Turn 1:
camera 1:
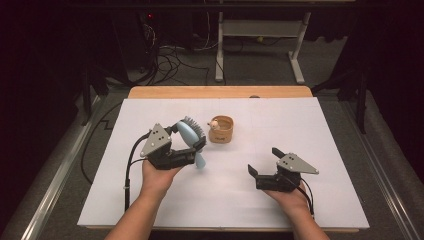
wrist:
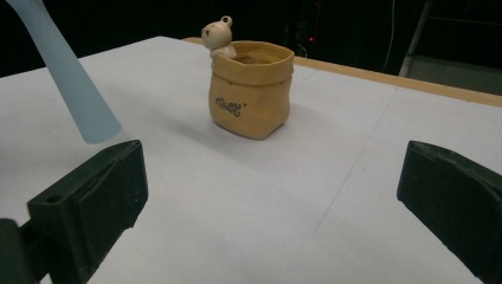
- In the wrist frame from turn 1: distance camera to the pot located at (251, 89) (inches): 9
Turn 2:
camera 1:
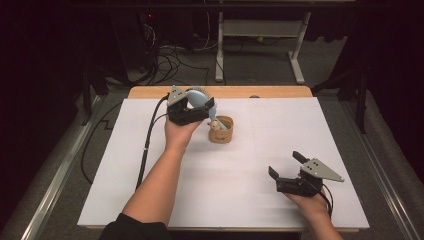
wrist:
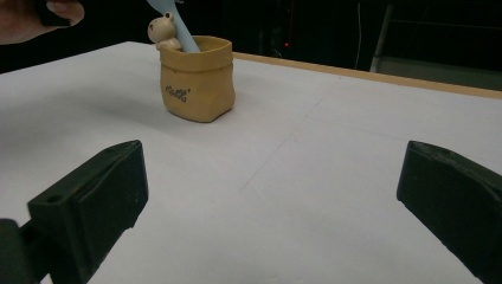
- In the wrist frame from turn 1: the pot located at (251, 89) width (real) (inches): 3
